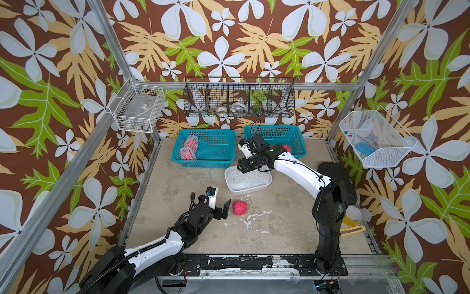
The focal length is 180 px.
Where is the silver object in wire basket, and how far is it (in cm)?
(239, 107), 98.9 cm
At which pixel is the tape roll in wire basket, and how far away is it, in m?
(220, 109), 0.979 m
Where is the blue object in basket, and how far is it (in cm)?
(365, 148), 80.2 cm
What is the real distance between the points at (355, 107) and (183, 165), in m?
1.034
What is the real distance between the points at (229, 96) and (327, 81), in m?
0.527
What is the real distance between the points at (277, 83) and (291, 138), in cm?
39.2
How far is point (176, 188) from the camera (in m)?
0.992
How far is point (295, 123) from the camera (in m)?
1.177
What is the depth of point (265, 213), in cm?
90.4
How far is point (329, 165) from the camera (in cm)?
101.4
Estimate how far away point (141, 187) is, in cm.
105.1
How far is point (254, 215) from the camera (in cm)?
89.8
